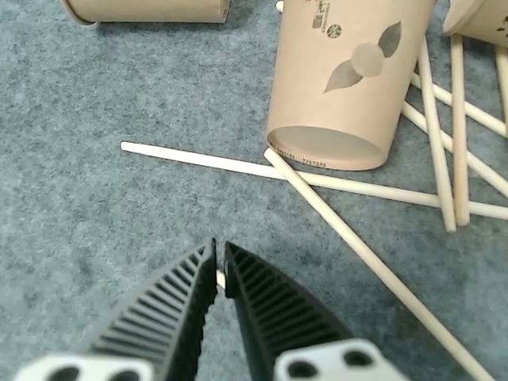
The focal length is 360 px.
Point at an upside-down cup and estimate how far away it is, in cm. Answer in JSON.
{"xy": [349, 79], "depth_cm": 12.7}
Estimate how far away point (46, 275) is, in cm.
16.3
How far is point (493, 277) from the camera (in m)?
0.15
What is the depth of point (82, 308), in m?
0.16
